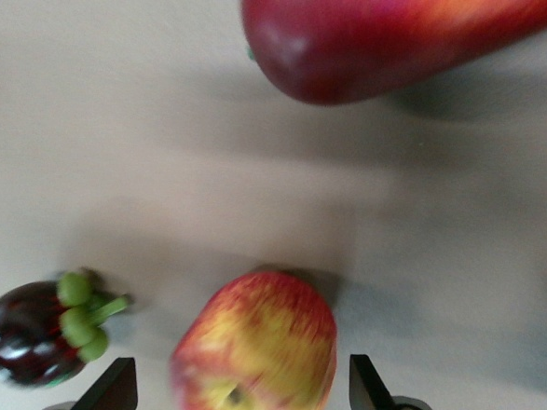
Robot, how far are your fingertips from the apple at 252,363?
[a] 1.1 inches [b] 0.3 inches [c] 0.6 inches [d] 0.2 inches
[a] 1.1 inches
